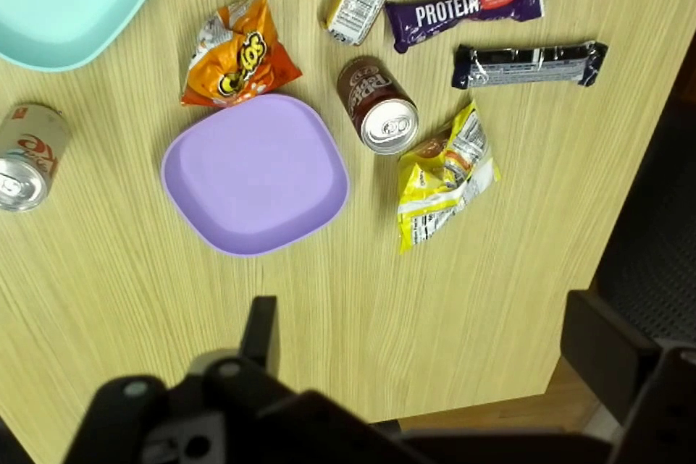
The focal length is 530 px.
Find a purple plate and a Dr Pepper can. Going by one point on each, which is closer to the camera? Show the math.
Purple plate: at (257, 174), depth ≈ 59.2 cm
Dr Pepper can: at (371, 102), depth ≈ 45.7 cm
Depths: 45.7 < 59.2
Closer: Dr Pepper can
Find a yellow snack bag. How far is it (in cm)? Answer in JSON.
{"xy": [444, 182], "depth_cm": 57.9}
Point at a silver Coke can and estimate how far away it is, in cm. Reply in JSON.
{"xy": [24, 155], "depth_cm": 43.8}
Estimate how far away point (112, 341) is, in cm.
73.3
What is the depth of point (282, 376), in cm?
84.3
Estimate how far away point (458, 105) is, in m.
0.573
